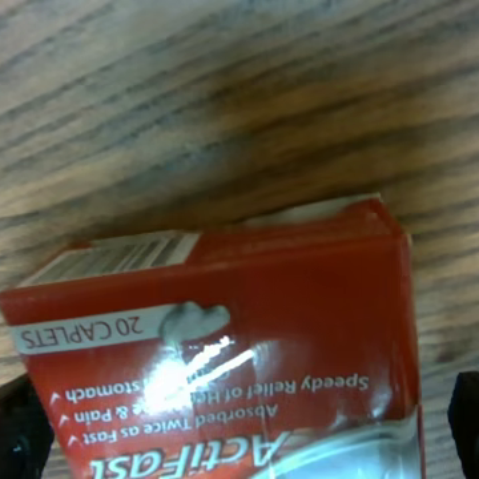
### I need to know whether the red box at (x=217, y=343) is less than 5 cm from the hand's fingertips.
Yes

